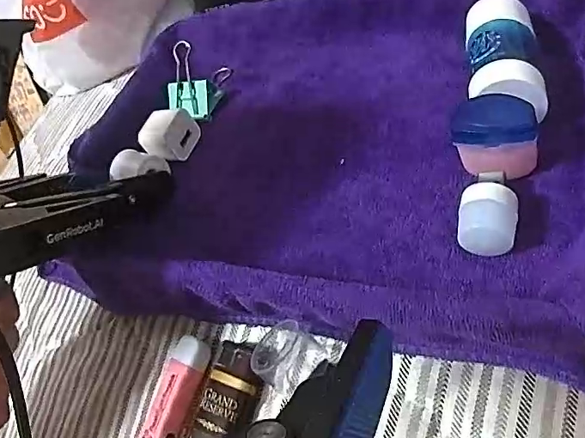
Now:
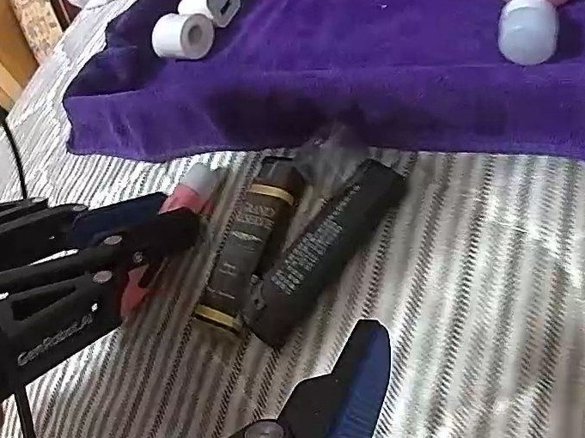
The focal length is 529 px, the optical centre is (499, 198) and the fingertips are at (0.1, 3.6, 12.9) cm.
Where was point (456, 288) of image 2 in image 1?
out of view
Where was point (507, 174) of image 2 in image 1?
[463, 382]
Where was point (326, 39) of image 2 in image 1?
[285, 198]
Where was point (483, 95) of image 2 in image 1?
[437, 311]
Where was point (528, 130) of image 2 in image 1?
[484, 343]
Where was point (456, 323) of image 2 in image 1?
out of view
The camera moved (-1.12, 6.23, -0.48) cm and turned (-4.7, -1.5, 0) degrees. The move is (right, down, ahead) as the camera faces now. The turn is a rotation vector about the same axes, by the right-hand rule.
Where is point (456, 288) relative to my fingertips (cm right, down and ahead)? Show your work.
Same point in image 1: out of view, so can't triangulate
Depth ≈ 17.5 cm
Right of the camera = (x - centre x) * depth / focal length = (456 - 499) * 17.5 / 529 = -1.4 cm
Down from the camera = (y - centre y) * depth / focal length = (288 - 198) * 17.5 / 529 = 3.0 cm
From the fingertips = (right, down, depth) - fingertips = (-1.4, 3.0, 17.5) - (0.1, 3.6, 12.9) = (-1.5, -0.6, 4.6) cm
Is that point where the fingertips would close? no
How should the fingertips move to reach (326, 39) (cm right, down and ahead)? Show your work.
Same point in image 1: (285, 198)
Lens distortion: too large to triangulate
Depth ≈ 26.0 cm
Right of the camera ≈ -9.1 cm
Down from the camera ≈ -8.4 cm
From the fingertips = (right, down, depth) - fingertips = (-9.1, -8.4, 26.0) - (0.1, 3.6, 12.9) = (-9.2, -12.0, 13.1) cm
Is that point where the fingertips would close? no
